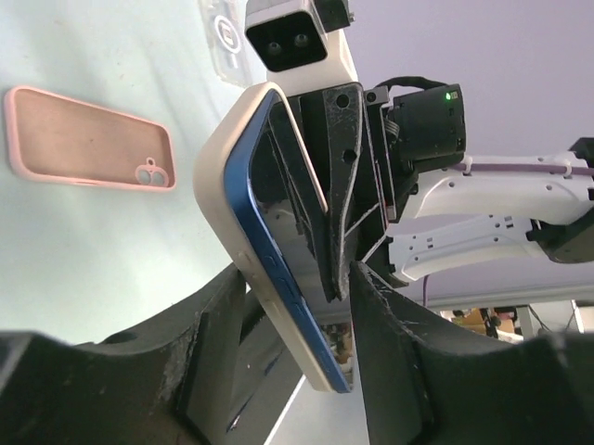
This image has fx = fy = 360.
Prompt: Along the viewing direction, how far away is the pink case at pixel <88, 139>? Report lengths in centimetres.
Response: Somewhere near 32.0 centimetres.

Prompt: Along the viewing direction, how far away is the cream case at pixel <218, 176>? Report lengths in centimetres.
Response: Somewhere near 10.3 centimetres.

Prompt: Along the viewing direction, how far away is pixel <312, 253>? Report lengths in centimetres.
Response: Somewhere near 19.6 centimetres.

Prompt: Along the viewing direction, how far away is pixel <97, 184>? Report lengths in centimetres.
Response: Somewhere near 31.8 centimetres.

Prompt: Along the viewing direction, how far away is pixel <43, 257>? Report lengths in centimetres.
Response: Somewhere near 27.4 centimetres.

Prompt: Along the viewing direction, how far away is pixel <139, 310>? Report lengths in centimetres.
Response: Somewhere near 33.5 centimetres.

